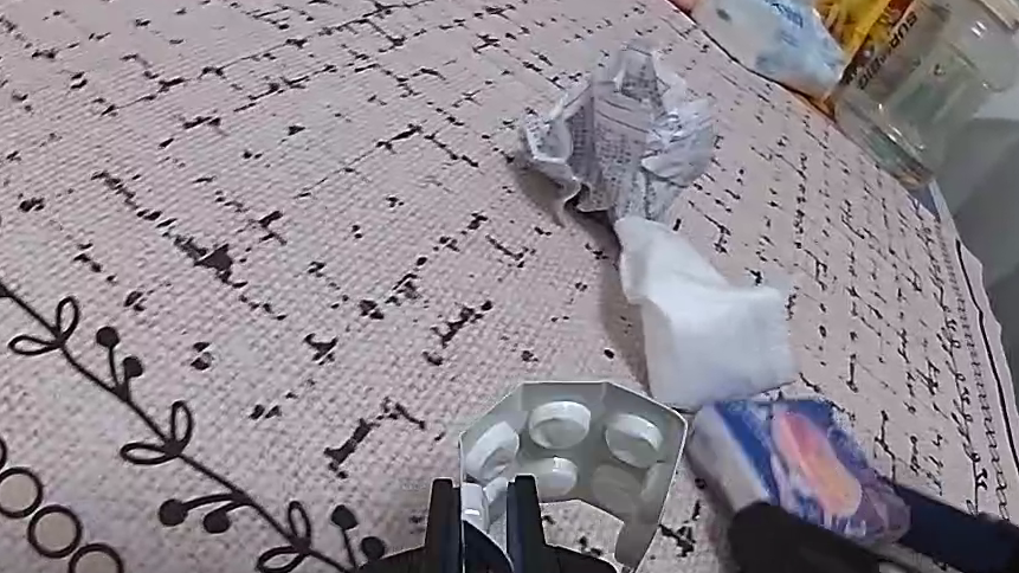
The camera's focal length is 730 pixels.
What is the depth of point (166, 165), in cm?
18.9
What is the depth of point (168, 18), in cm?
23.8
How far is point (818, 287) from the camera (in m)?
0.327
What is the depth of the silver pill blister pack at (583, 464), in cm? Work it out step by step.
Actual size ≈ 4.2 cm
Edge pixels: (464, 430), (669, 489)
Size in pixels = √((669 − 464)² + (489 − 430)²) = 213 px
Depth = focal length × actual size / size in pixels = 730 × 4.2 / 213 = 14.4 cm
